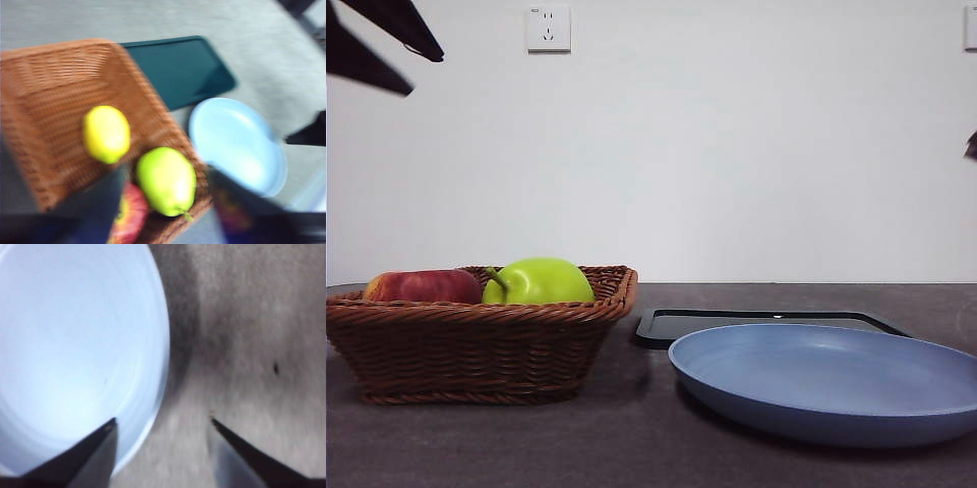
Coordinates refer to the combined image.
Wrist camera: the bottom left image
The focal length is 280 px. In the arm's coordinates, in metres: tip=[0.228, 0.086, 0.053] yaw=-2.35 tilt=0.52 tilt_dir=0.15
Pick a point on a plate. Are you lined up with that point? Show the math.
Plate: at (54, 347)
Where the gripper would land: (195, 417)
Offset right in the picture ~ -0.095 m
Offset up in the picture ~ 0.040 m
Picture right, in the arm's axes = (cos(yaw), sin(yaw)) = (cos(-2.35), sin(-2.35)) = (-0.703, -0.711)
Picture up, in the arm's axes = (-sin(yaw), cos(yaw)) = (0.711, -0.703)
Move = offset right * picture right + offset up * picture up = -0.095 * (-0.703, -0.711) + 0.040 * (0.711, -0.703) = (0.095, 0.039) m
Goal = tip + move = (0.228, 0.086) + (0.095, 0.039) = (0.323, 0.125) m
Distance to move = sqrt(0.095**2 + 0.039**2) = 0.103 m
Lined up (within 0.02 m)? 0.103 >= 0.02, so no
